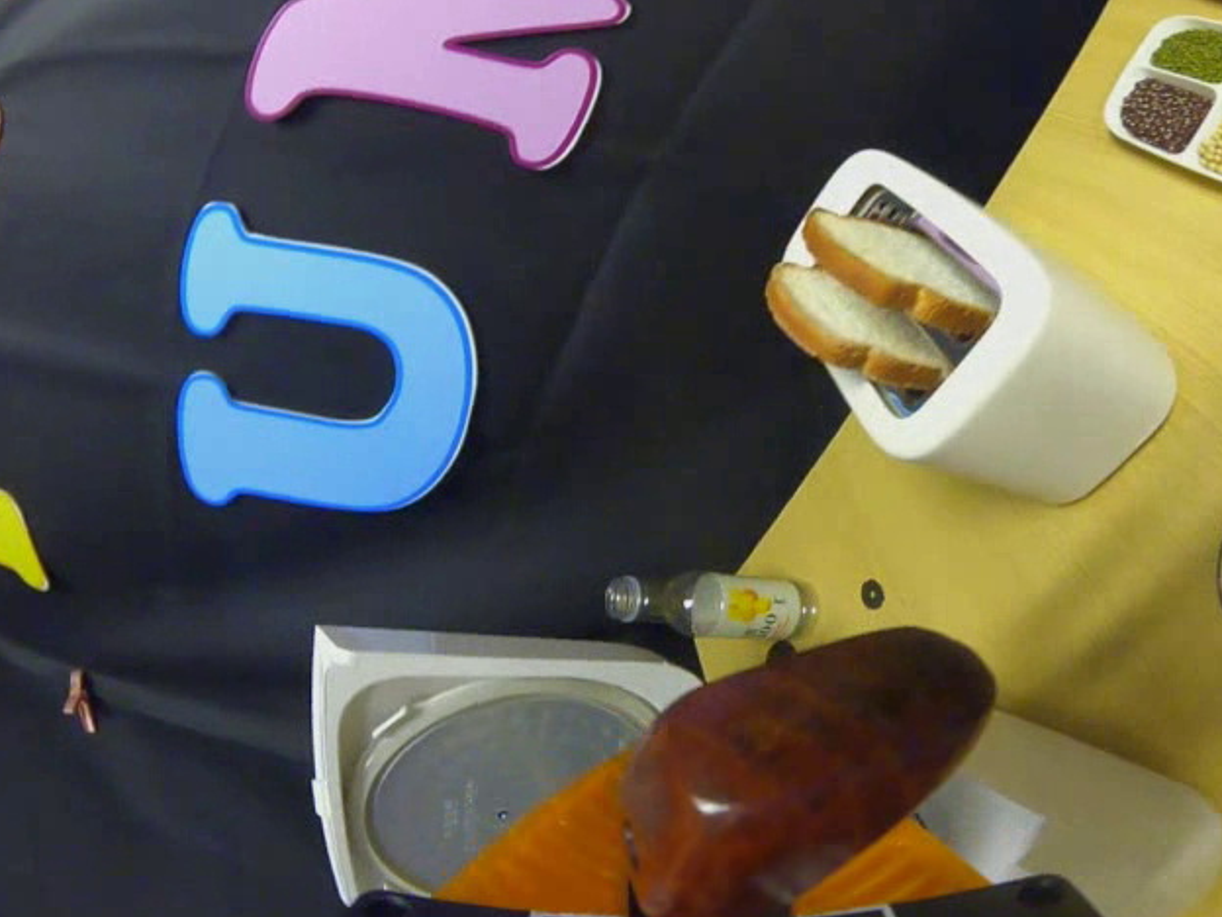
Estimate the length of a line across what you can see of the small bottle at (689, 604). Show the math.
Physical size ≈ 19.5 cm
Opposite edges: (603, 600), (810, 611)
Apparent size = √((810 − 603)² + (611 − 600)²) = 207 px
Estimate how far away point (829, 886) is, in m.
0.075
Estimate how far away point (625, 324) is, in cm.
53.4
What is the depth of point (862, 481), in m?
0.556
